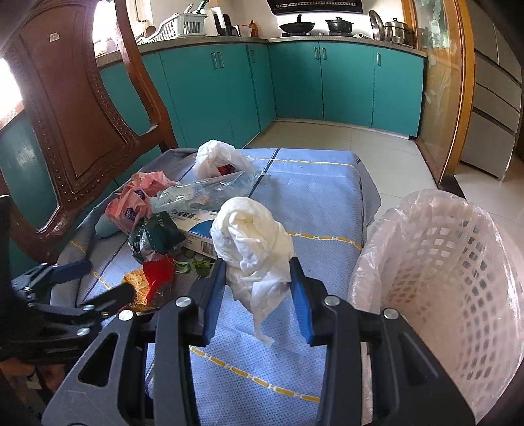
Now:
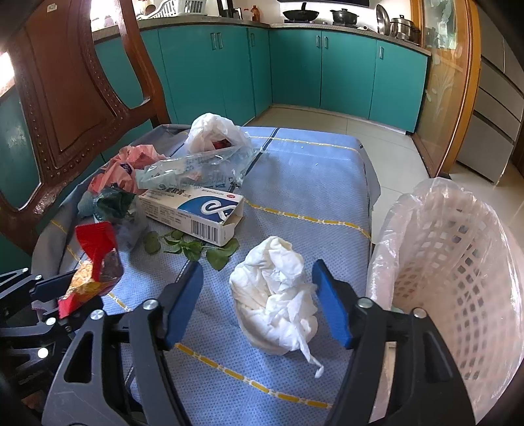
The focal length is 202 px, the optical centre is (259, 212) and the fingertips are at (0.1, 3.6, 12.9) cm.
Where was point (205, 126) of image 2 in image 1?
[210, 153]
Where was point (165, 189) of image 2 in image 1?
[177, 213]
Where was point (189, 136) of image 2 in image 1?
[196, 162]
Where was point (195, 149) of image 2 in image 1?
[202, 175]
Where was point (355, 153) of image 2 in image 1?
[351, 169]
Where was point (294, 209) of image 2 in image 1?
[293, 227]
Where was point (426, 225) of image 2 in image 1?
[417, 234]
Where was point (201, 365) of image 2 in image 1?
[211, 365]
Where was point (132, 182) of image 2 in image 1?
[146, 207]
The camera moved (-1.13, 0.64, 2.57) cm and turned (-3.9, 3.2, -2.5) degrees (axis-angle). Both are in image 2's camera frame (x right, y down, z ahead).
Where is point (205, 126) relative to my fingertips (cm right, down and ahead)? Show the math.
Same point in image 1: (210, 153)
Lens distortion: small
Without the rotation = (210, 153) rotated by (3.9, -3.2, 2.5) degrees = (200, 134)
Shift in y = 134 - 126 = 8 px, too small to triangulate
Depth ≈ 25.8 cm
Right of the camera ≈ -7.6 cm
Down from the camera ≈ -12.1 cm
From the fingertips = (right, down, depth) - fingertips = (-7.6, -12.1, 25.8) - (0.1, 3.6, 12.9) = (-7.7, -15.7, 12.9) cm
Between the fingers? no
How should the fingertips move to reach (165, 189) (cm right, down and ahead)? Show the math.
Same point in image 1: (177, 213)
Lens distortion: small
Without the rotation = (177, 213) rotated by (3.9, -3.2, 2.5) degrees = (164, 195)
Shift in y = 195 - 189 = 6 px, too small to triangulate
Depth ≈ 21.9 cm
Right of the camera ≈ -11.0 cm
Down from the camera ≈ -2.7 cm
From the fingertips = (right, down, depth) - fingertips = (-11.0, -2.7, 21.9) - (0.1, 3.6, 12.9) = (-11.1, -6.3, 9.0) cm
Between the fingers? no
